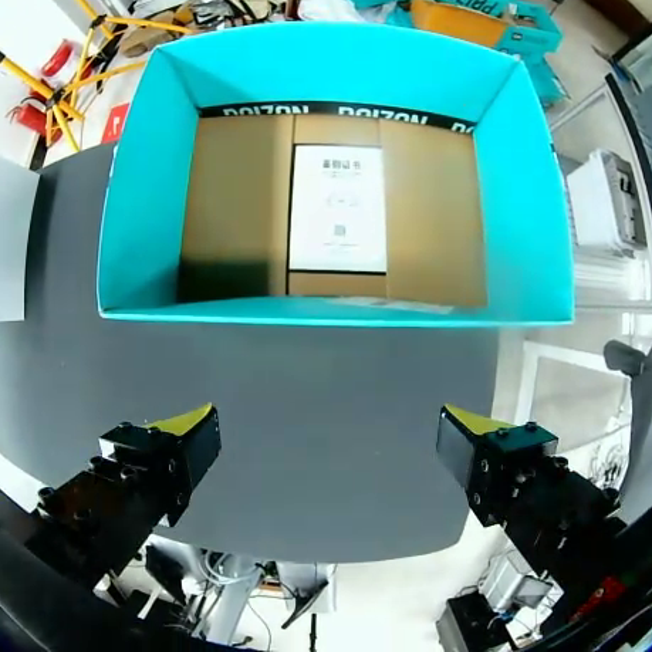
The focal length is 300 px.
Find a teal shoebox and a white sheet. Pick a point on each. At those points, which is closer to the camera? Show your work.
Teal shoebox: pixel (330, 70), depth ≈ 25.9 cm
White sheet: pixel (337, 206), depth ≈ 34.8 cm
Depths: 25.9 < 34.8
Closer to the camera: teal shoebox
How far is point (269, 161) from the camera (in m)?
0.344
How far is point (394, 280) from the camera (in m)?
0.348
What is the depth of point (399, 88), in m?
0.280
